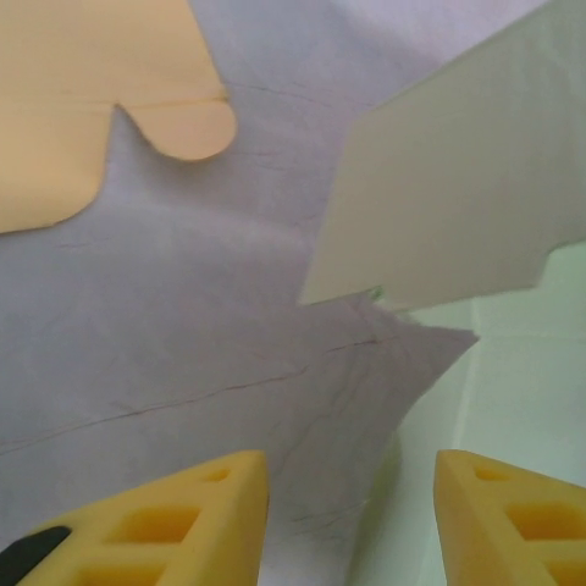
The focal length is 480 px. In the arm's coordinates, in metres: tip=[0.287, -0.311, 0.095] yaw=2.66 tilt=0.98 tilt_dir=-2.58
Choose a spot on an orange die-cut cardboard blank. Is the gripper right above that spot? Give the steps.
Orange die-cut cardboard blank: at (51, 66)
Spot straight below the gripper: (205, 473)
Offset right in the picture: about -0.064 m
Offset up in the picture: about 0.122 m
Picture right, in the arm's axes = (cos(yaw), sin(yaw)) = (cos(2.66), sin(2.66)) = (-0.886, 0.463)
Picture up, in the arm's axes = (-sin(yaw), cos(yaw)) = (-0.463, -0.886)
Move = offset right * picture right + offset up * picture up = -0.064 * (-0.886, 0.463) + 0.122 * (-0.463, -0.886) = (0.000, -0.138) m
New position = tip + move = (0.287, -0.311) + (0.000, -0.138) = (0.287, -0.449) m
Distance to move = sqrt(0.000^2 + (-0.138)^2) = 0.138 m
Lined up (within 0.02 m)? 0.138 >= 0.02, so no
